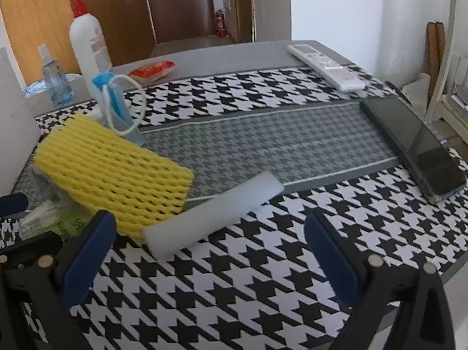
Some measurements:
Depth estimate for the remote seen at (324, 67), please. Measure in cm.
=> Maybe 29.9 centimeters.
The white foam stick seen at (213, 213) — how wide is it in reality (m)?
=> Maybe 0.021 meters.
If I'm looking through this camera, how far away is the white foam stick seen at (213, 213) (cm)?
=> Looks like 15.2 centimeters.
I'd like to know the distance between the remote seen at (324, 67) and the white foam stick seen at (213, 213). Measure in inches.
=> Close to 11.0 inches.
